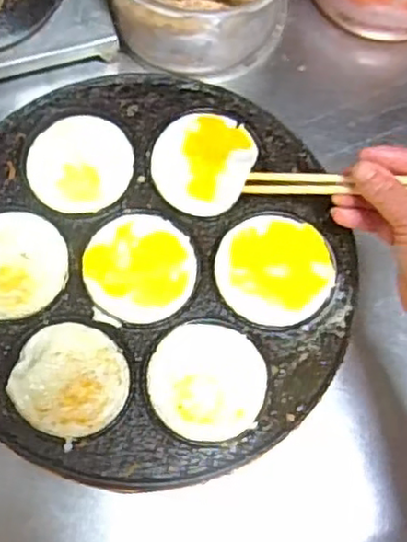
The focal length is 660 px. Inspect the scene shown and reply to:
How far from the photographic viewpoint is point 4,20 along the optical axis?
23.93 inches

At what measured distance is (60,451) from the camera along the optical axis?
450mm

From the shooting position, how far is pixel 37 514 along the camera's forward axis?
1.722 ft

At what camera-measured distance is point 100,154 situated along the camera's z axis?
1.759 ft

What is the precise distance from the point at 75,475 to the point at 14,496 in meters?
0.113

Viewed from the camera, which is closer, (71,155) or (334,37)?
(71,155)

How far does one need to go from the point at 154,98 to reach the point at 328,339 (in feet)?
0.779

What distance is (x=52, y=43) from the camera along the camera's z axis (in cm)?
65.9

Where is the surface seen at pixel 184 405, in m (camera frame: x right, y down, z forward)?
(-0.014, 0.098, 0.473)

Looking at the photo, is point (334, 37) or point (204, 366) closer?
point (204, 366)

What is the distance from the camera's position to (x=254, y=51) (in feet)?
2.232

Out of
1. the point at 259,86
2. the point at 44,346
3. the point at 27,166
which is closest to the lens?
the point at 44,346

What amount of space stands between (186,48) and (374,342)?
0.314 m

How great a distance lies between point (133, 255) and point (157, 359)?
0.273 ft

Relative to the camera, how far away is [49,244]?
0.504 m

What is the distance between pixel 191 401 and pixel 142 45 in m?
0.354

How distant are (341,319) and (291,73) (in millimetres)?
298

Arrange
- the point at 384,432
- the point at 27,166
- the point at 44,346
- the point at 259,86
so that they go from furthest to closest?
the point at 259,86, the point at 384,432, the point at 27,166, the point at 44,346

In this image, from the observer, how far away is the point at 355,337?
618 mm

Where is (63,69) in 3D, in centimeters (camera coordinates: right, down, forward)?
(-13.9, -19.4, 67.4)

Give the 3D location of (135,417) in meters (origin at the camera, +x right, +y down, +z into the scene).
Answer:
(-0.048, 0.105, 0.465)

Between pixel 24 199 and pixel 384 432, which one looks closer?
pixel 24 199

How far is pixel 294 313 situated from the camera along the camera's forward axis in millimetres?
509
